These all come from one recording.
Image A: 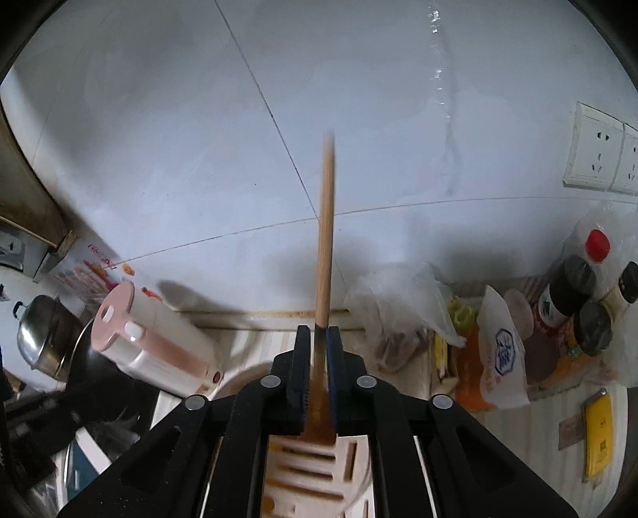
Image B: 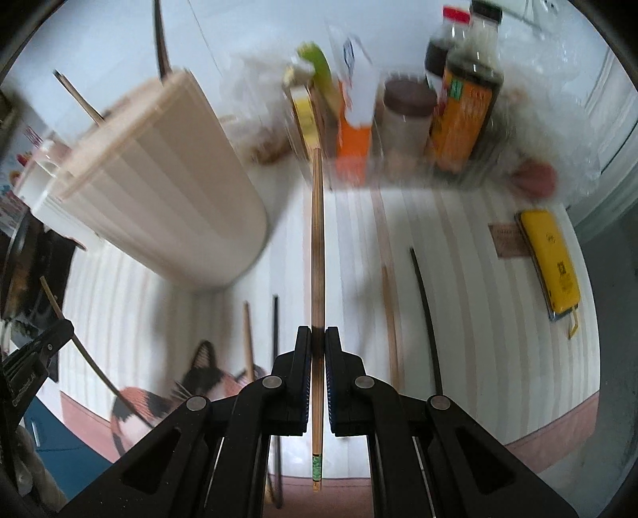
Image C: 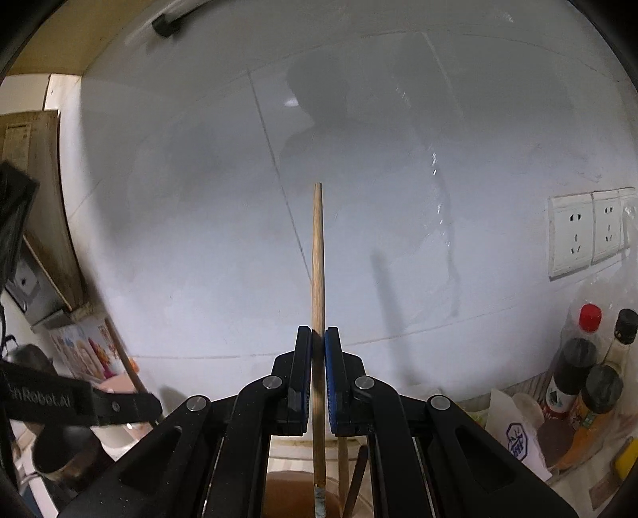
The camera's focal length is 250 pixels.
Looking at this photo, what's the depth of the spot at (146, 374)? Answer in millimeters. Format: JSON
{"answer_mm": 328}
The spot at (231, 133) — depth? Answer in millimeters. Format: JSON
{"answer_mm": 172}
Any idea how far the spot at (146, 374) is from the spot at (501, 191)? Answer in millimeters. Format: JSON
{"answer_mm": 555}
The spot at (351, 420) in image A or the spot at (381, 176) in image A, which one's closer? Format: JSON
{"answer": "spot at (351, 420) in image A"}
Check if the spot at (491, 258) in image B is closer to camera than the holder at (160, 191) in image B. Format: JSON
{"answer": false}
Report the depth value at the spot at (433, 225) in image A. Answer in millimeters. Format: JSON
{"answer_mm": 209}
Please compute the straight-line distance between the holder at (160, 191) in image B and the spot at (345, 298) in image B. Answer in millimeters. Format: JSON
{"answer_mm": 185}
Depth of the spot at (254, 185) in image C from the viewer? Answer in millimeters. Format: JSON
{"answer_mm": 185}
